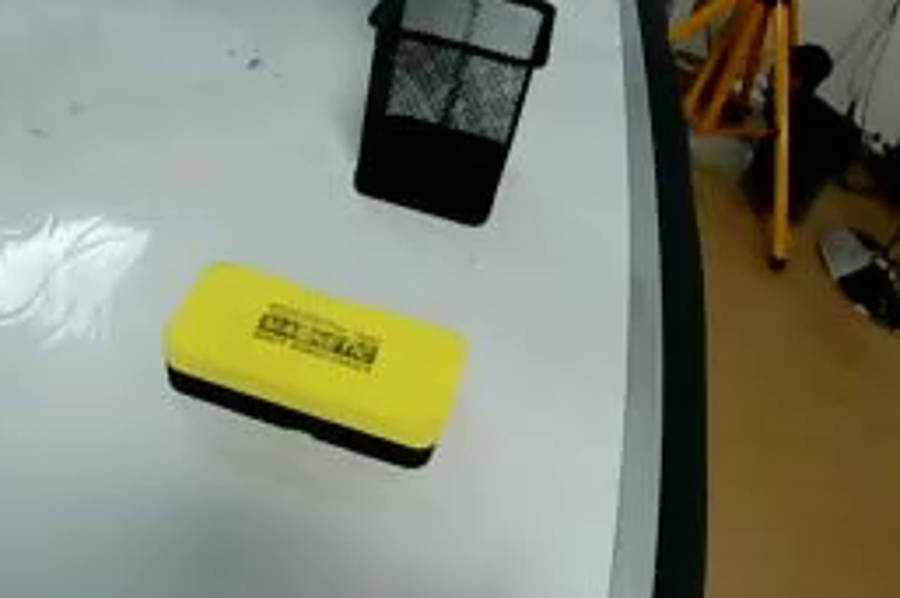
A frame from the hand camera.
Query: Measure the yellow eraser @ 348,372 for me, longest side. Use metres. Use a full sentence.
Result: The estimated length of the yellow eraser @ 348,372 is 0.110 metres.
